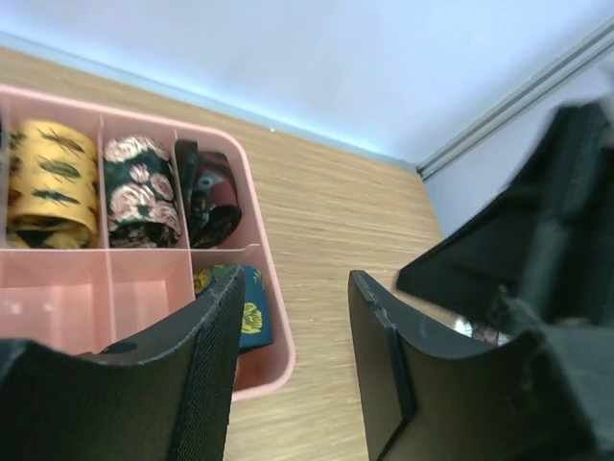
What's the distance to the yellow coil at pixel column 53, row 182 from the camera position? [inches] ~10.0 inches
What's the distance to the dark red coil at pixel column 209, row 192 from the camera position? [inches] ~12.4 inches
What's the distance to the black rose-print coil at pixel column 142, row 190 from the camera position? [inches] ~10.9 inches
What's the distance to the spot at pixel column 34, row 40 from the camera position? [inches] ~15.2 inches
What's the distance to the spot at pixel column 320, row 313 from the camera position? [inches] ~16.8 inches
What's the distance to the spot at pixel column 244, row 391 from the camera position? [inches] ~9.8 inches
